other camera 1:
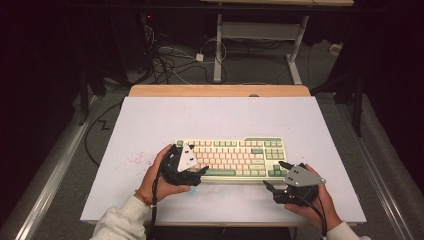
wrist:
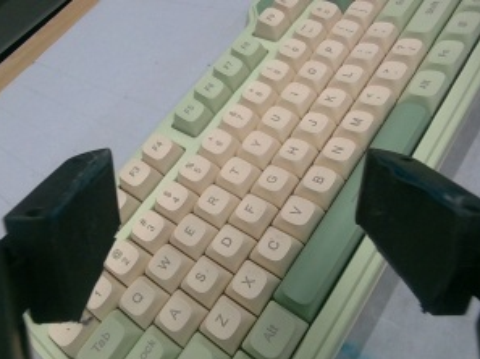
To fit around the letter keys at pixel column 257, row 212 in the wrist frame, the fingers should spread 17 millimetres.
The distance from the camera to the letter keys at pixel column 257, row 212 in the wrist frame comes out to 161 millimetres.
